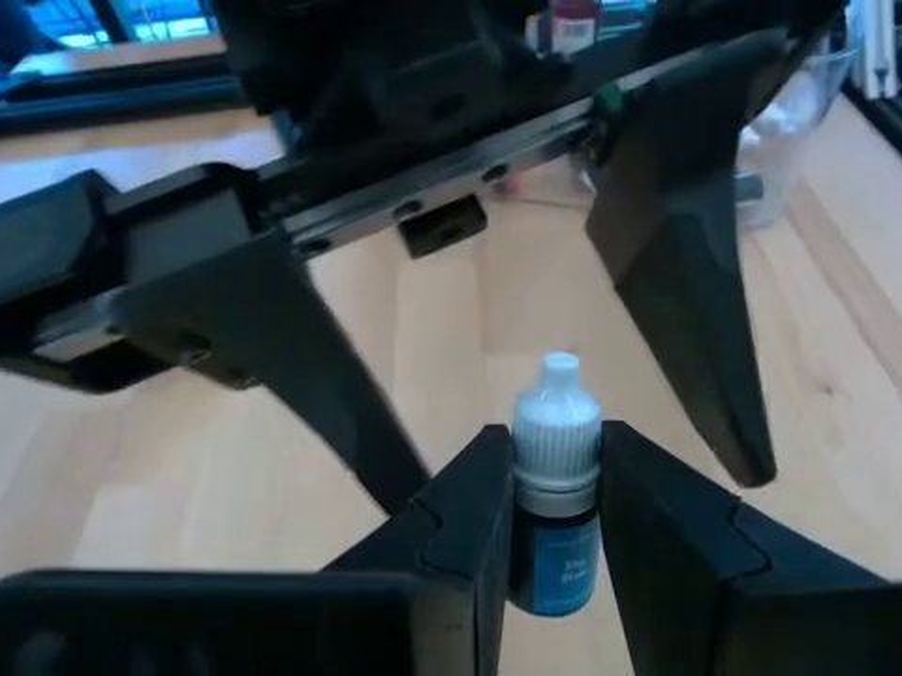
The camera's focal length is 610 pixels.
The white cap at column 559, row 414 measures 14 mm across.
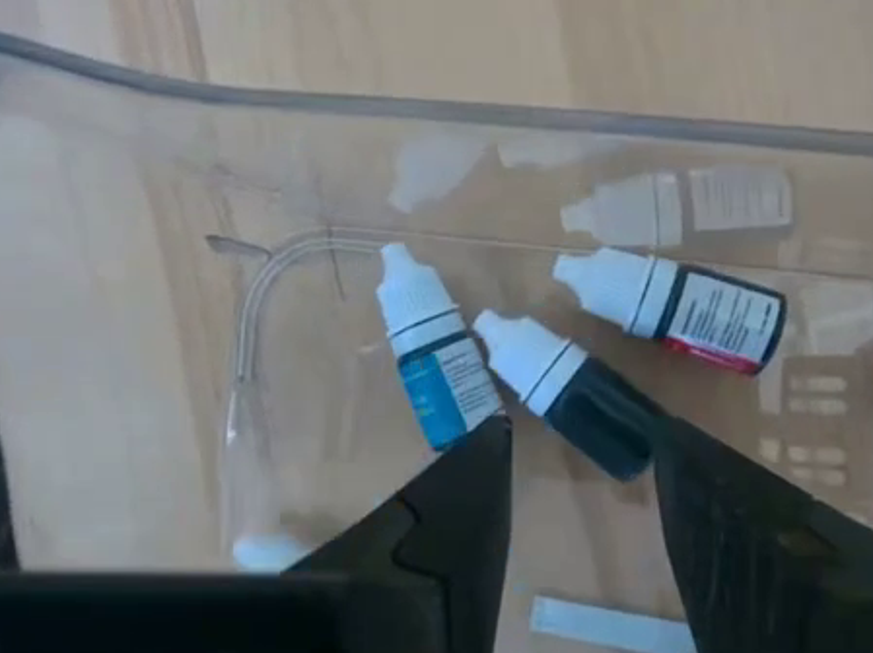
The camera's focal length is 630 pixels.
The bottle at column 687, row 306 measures 16 mm across.
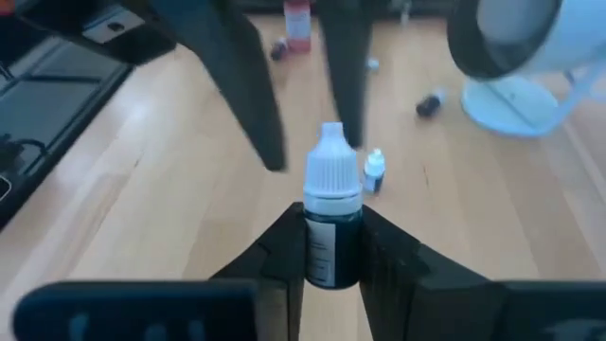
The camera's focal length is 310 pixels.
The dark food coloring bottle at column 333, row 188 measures 17 mm across.
